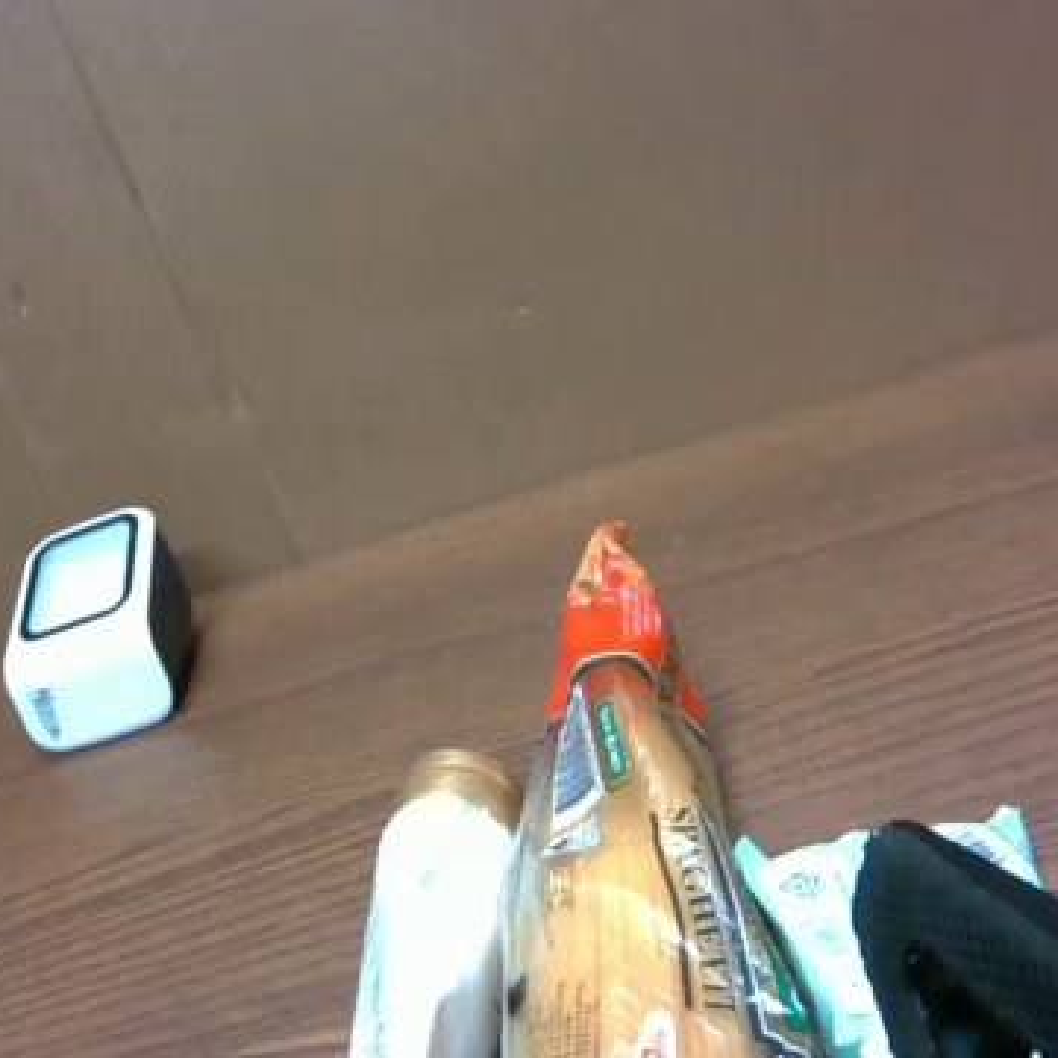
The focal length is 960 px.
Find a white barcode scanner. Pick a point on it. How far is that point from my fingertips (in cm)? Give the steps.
Where the fingertips would meet: pixel (392, 875), depth ≈ 9.5 cm
White barcode scanner: pixel (98, 645), depth ≈ 52.3 cm
Ahead = object depth - fingertip depth = 52.3 - 9.5 = 42.8 cm
Right of the fingertips ≈ -16.2 cm
Down from the fingertips ≈ 3.1 cm
Straight-line distance = √(ahead² + right² + down²) = √(42.8² + (-16.2)² + 3.1²) = 45.9 cm
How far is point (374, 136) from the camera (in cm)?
55.6
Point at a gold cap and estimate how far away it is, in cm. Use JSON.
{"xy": [456, 774], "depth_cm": 33.6}
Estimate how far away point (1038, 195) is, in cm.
54.4
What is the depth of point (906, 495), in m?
0.47
